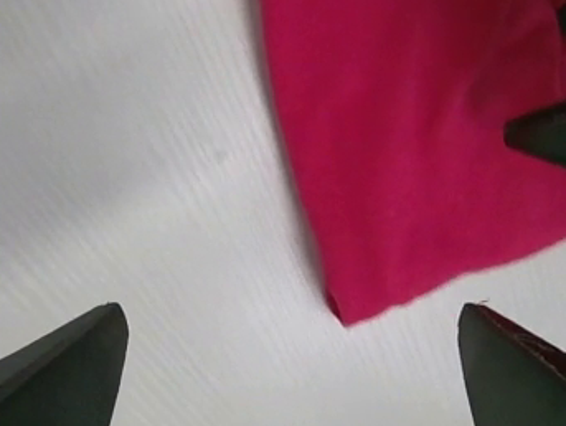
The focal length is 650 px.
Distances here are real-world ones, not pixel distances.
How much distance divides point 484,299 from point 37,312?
0.22m

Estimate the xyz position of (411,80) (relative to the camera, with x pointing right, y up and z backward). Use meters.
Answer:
(0.050, 0.052, -0.257)

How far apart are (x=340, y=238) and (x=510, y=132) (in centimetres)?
8.2

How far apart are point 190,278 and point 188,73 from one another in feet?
0.28

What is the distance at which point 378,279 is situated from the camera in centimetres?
29.1

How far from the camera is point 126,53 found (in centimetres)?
21.7

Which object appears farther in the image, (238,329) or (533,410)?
(238,329)

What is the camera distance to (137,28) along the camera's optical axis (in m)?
0.21

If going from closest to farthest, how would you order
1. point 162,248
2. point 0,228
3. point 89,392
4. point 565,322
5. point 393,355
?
point 89,392 < point 0,228 < point 162,248 < point 393,355 < point 565,322

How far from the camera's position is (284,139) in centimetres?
25.2

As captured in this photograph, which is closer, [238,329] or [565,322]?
[238,329]

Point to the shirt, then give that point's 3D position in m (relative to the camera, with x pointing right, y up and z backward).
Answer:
(383, 227), at (0.042, -0.007, -0.278)

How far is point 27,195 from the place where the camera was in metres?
0.23

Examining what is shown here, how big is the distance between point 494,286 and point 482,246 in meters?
0.04

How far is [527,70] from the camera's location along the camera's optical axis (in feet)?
0.90

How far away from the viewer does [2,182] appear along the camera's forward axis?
0.721ft

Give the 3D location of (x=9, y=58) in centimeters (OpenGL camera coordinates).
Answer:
(-8.8, 4.8, -20.5)

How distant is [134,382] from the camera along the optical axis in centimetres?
27.7
